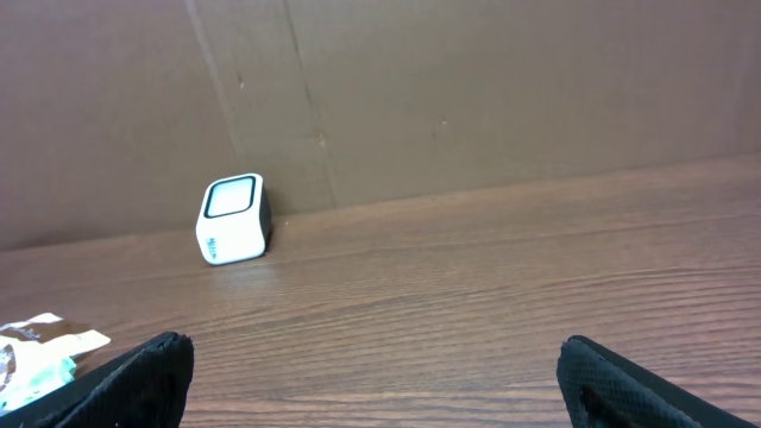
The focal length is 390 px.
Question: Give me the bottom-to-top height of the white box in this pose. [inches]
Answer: 3.4 inches

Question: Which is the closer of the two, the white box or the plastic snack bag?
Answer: the plastic snack bag

